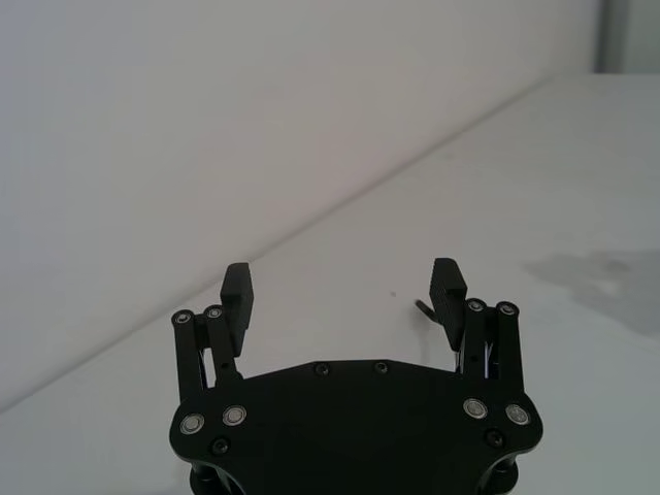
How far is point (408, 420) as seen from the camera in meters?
0.11

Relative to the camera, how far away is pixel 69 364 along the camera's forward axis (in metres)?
0.45

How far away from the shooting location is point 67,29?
34.7 centimetres

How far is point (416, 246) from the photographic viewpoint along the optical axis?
49.8 cm

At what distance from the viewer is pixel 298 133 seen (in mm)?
521

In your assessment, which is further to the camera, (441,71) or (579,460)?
(441,71)

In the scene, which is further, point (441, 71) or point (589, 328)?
point (441, 71)

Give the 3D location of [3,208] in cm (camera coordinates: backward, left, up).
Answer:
(-36.2, 29.5, 2.9)

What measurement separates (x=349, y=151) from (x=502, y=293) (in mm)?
297

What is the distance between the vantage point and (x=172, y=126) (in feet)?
1.37

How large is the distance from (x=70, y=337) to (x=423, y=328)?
0.38m

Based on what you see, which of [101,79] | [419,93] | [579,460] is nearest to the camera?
[579,460]

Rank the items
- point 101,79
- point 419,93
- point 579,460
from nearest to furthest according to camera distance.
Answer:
1. point 579,460
2. point 101,79
3. point 419,93

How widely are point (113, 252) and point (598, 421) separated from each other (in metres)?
0.46

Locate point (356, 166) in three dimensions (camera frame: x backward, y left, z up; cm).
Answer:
(-59.8, -3.6, 11.0)

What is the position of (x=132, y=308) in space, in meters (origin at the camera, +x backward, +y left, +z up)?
(-0.467, 0.230, -0.078)

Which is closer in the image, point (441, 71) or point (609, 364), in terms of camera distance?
point (609, 364)

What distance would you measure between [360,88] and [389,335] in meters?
0.35

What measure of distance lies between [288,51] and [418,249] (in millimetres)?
281

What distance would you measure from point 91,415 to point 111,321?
100 millimetres

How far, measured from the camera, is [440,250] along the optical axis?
1.565ft

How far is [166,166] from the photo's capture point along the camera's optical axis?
0.43 metres

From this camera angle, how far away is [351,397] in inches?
4.58
